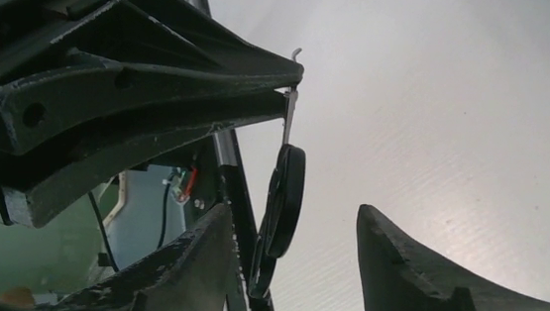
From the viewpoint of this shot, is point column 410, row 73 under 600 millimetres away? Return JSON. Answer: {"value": true}
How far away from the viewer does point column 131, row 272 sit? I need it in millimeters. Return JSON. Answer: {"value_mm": 89}
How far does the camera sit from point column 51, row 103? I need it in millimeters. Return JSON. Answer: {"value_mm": 133}
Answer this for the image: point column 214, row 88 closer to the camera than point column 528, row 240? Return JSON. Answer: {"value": true}
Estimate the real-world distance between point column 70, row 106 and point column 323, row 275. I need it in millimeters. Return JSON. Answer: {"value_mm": 257}
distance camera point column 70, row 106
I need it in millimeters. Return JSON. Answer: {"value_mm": 140}
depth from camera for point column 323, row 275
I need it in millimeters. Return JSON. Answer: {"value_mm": 344}
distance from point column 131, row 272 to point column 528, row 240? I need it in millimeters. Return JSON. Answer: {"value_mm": 203}
